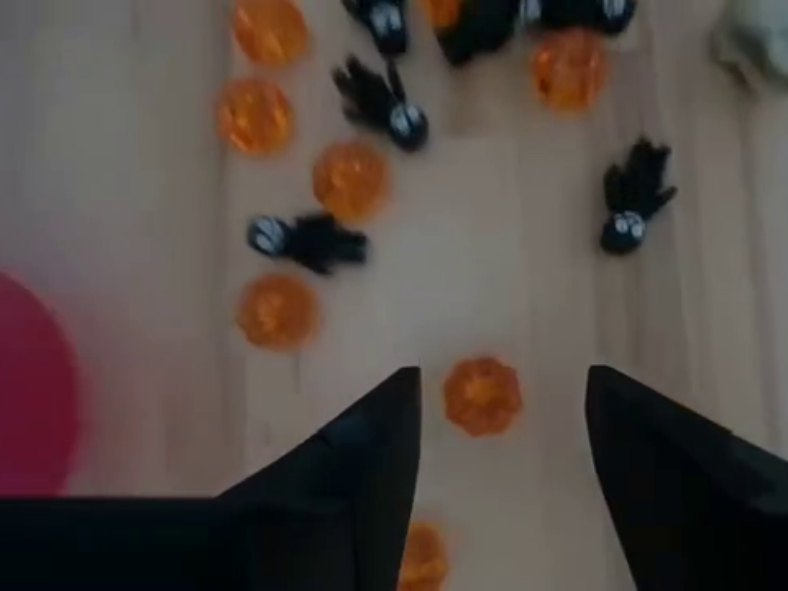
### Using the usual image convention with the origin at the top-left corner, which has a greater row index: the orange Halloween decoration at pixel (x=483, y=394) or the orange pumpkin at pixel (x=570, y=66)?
The orange Halloween decoration

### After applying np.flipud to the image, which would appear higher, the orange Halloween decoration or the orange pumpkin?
The orange Halloween decoration

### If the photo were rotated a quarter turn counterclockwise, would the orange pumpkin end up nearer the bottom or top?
Top

